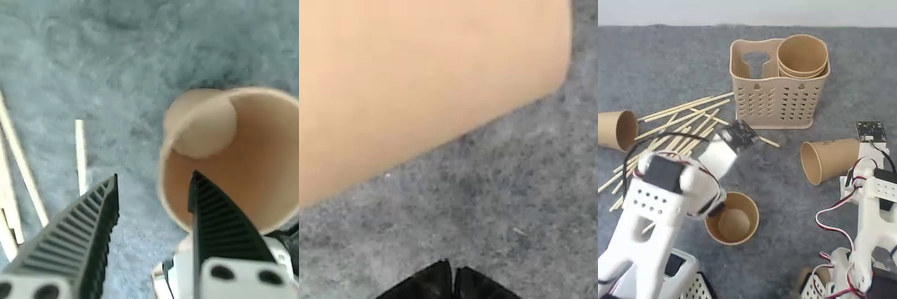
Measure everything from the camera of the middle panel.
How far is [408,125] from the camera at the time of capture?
0.08 meters

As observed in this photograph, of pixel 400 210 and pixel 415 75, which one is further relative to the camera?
pixel 400 210

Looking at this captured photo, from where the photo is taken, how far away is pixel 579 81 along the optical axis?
128 millimetres

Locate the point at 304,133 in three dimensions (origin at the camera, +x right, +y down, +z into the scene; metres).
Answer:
(-0.021, -0.002, 0.077)

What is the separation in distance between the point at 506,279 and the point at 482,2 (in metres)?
0.08

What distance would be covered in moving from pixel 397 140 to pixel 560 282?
0.07 m

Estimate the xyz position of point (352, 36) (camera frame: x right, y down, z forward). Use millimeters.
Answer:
(-13, -15, 73)

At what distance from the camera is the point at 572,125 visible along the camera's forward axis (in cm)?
12.9

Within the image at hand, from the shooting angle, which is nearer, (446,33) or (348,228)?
(446,33)

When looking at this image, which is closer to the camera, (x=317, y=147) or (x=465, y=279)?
(x=317, y=147)

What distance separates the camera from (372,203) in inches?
5.29

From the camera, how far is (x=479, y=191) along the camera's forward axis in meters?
0.13

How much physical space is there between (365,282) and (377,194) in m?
0.02

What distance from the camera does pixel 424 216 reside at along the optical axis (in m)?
0.13

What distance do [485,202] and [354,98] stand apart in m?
0.06

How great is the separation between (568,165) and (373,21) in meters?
0.07

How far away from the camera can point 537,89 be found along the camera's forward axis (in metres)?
0.09

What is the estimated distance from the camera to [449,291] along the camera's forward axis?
124 mm

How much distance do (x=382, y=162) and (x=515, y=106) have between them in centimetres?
2.7

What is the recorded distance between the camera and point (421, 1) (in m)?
0.07

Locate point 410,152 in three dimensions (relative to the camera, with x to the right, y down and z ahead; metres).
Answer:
(-0.006, 0.001, 0.090)
